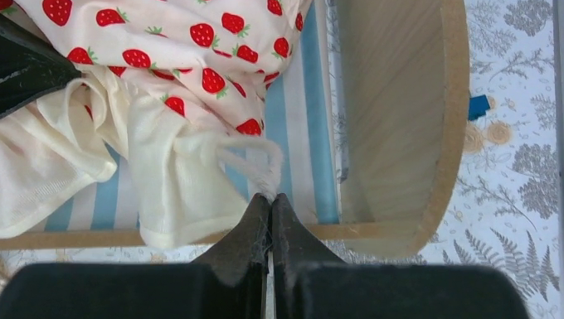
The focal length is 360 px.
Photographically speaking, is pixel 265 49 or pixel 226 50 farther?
pixel 265 49

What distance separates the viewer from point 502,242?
41.7cm

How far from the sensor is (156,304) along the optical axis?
3.1cm

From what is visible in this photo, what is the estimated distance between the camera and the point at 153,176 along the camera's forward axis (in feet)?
0.658

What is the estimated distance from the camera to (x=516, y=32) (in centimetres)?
47.1

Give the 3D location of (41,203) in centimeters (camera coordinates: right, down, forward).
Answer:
(-17.3, 3.2, 25.2)

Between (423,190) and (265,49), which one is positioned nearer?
(423,190)

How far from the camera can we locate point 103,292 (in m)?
0.031

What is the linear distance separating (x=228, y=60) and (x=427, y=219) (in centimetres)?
15.9

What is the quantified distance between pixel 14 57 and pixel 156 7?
0.087 m

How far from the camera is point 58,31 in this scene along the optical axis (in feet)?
0.691

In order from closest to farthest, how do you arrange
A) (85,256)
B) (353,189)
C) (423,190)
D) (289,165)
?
(423,190) → (289,165) → (353,189) → (85,256)

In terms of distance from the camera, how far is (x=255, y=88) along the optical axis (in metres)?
0.267

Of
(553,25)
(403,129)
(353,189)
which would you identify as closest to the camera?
(403,129)

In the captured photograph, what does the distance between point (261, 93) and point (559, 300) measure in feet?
1.347

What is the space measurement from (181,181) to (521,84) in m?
0.453

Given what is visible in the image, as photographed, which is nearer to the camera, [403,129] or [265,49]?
[403,129]

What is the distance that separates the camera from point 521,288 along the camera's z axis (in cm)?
40.8

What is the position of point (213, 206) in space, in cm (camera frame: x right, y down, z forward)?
(-4.0, 2.8, 20.9)

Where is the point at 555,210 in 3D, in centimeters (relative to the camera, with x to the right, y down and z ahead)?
(32.3, 6.0, 42.8)

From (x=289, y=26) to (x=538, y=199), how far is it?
364mm

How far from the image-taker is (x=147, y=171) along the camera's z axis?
20.3cm

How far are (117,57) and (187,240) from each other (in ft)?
0.389
